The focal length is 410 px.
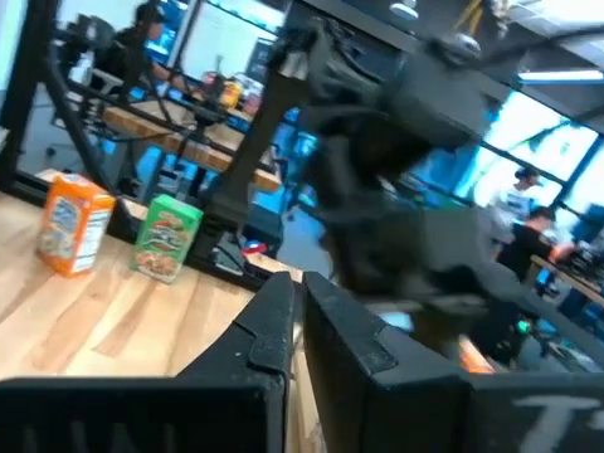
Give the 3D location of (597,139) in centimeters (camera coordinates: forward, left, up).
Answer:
(442.7, -301.0, 89.6)

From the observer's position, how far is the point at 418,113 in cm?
23.6

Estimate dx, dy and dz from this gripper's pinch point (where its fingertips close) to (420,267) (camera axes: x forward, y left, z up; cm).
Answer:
(14.1, -6.9, -0.6)

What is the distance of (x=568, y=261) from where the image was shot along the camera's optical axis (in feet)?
11.02

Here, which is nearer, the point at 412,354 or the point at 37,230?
the point at 412,354

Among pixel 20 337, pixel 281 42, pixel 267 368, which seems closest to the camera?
pixel 267 368

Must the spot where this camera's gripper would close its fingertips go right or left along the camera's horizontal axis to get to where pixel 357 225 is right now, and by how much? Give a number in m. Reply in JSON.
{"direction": "right", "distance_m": 0.035}

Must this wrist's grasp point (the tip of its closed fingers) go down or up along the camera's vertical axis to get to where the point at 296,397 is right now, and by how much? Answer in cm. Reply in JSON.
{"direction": "down", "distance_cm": 18.7}

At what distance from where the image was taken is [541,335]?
3.39m

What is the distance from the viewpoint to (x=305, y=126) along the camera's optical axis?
0.34 metres

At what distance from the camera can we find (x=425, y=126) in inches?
9.42

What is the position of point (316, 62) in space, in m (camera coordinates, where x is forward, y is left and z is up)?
(0.436, -0.015, 0.174)

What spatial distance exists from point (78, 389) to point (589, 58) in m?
5.30

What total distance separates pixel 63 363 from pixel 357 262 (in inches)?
13.25

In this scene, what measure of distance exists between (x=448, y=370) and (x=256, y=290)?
2.277ft

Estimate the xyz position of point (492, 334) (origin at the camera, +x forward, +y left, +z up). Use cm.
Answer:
(326.4, -145.3, -82.4)

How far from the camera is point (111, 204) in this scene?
542 millimetres

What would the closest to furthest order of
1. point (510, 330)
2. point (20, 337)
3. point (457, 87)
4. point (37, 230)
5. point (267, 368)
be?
point (267, 368)
point (457, 87)
point (20, 337)
point (37, 230)
point (510, 330)

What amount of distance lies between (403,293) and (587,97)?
532.6 centimetres

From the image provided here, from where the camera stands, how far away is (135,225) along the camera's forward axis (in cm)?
70.4

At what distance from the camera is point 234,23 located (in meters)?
3.83

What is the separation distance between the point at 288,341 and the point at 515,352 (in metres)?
3.69

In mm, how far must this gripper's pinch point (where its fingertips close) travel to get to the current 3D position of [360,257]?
161

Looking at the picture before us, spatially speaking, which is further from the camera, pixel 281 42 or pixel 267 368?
pixel 281 42

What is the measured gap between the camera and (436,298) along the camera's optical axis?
0.873ft

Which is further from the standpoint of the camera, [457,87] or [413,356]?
[457,87]

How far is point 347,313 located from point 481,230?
0.624 ft
